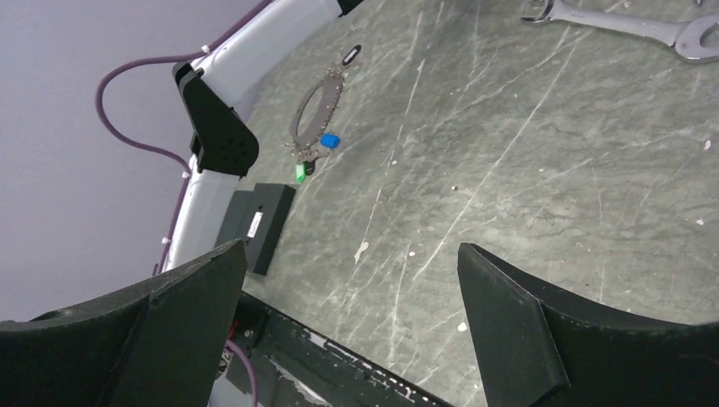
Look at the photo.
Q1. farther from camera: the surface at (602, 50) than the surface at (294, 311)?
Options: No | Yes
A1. No

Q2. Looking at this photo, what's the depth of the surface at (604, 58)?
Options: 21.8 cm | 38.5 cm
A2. 38.5 cm

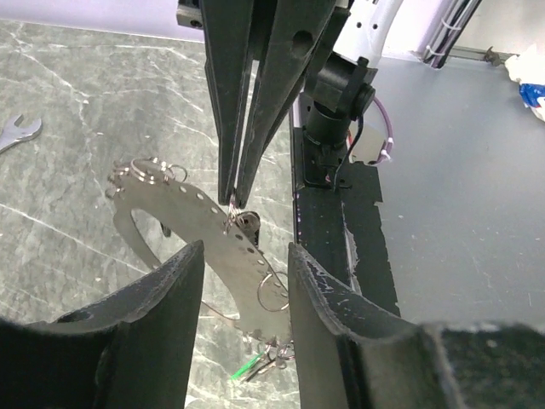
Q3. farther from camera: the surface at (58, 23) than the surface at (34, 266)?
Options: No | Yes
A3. Yes

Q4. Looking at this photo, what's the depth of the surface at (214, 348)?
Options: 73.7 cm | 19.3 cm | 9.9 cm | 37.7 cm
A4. 37.7 cm

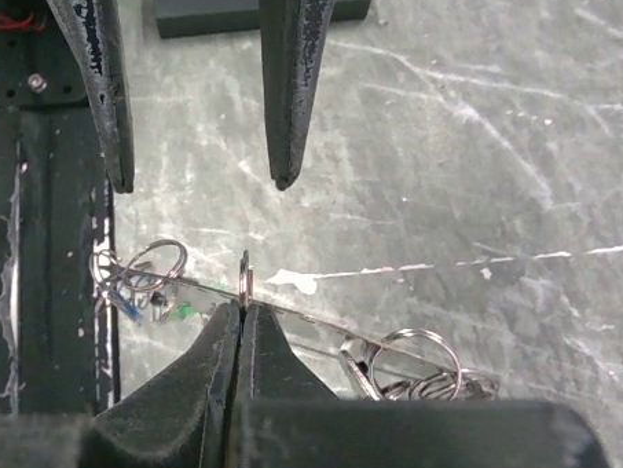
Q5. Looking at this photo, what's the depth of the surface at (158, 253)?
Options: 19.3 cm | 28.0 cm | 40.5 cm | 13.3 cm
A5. 40.5 cm

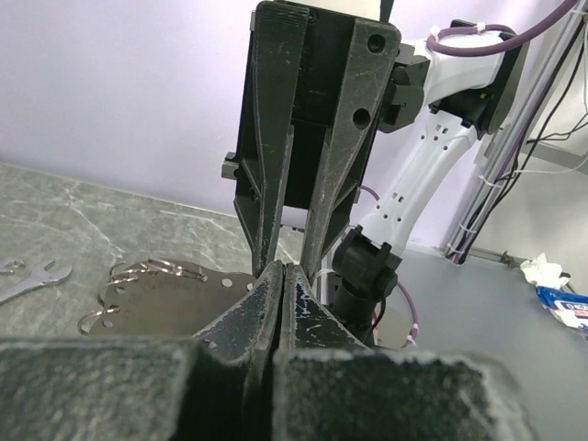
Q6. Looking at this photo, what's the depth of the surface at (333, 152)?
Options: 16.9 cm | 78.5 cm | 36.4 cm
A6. 16.9 cm

